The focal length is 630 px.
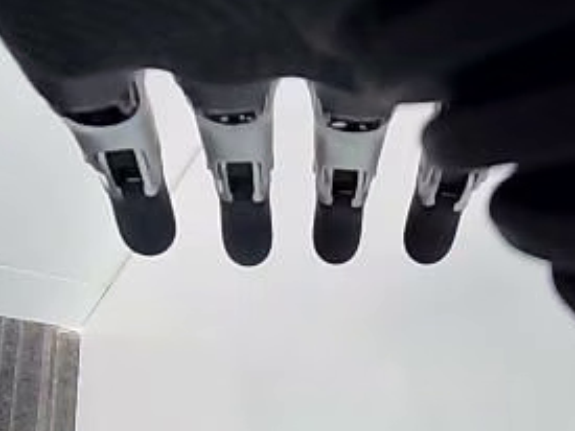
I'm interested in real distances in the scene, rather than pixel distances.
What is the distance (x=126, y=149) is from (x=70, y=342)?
608 mm

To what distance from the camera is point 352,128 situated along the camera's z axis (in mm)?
143

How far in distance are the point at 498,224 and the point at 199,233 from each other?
0.391 metres

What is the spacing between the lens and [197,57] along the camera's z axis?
0.083 m

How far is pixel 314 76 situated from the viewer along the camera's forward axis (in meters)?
0.087

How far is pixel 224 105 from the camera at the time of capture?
0.123m

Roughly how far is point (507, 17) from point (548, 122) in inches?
0.41

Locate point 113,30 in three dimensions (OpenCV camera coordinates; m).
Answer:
(-0.020, -0.021, 0.079)

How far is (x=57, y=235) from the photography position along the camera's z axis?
0.553m

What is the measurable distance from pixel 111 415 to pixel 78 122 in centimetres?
46.6

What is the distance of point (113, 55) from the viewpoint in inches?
3.33

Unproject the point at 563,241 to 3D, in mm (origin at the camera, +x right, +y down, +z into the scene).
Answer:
(29, 3, 65)

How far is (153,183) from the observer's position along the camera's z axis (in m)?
0.147

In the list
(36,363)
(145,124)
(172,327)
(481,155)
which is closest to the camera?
(481,155)

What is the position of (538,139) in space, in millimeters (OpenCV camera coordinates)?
(24, -7, 59)

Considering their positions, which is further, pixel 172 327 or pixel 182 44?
pixel 172 327

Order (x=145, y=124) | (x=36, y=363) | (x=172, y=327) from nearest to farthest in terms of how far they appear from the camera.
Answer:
(x=145, y=124), (x=172, y=327), (x=36, y=363)

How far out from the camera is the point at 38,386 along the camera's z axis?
0.646 metres

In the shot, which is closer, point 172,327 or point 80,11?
point 80,11

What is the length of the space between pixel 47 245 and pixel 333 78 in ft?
1.736

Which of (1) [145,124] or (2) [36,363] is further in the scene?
(2) [36,363]

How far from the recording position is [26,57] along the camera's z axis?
8.9 cm

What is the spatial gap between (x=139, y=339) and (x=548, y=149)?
0.490 meters
